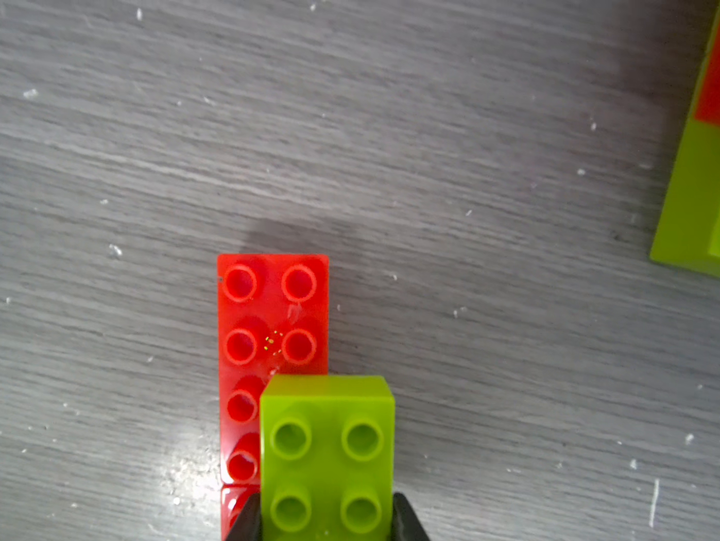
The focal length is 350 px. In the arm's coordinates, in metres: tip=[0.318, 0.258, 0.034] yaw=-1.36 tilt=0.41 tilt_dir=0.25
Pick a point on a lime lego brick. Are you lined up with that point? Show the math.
Lime lego brick: pixel (327, 472)
Spot straight below the gripper: (332, 509)
Offset right in the image ≈ -0.001 m
Offset up in the image ≈ 0.018 m
Image right, in the arm's axes = (cos(yaw), sin(yaw)) = (cos(-1.36), sin(-1.36)) = (0.209, -0.978)
Image up, in the arm's axes = (-sin(yaw), cos(yaw)) = (0.978, 0.209)
Move = offset right · image right + offset up · image up = -0.001 · (0.209, -0.978) + 0.018 · (0.978, 0.209) = (0.017, 0.005) m
Goal = tip + move = (0.318, 0.258) + (0.017, 0.005) = (0.335, 0.263) m
Length of the move = √(0.017² + 0.005²) = 0.018 m
Lined up (within 0.02 m)? 0.018 < 0.02, so yes
